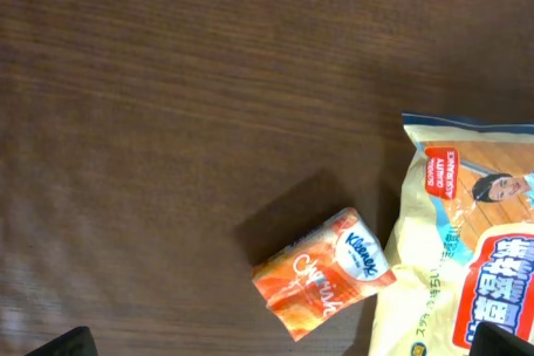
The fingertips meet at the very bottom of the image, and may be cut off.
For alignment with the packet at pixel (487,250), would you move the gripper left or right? Right.
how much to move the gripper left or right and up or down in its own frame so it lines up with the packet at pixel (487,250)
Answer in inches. Right 4.7 in, then down 1.8 in.
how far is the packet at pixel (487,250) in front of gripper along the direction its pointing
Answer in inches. Roughly 4.7 in.
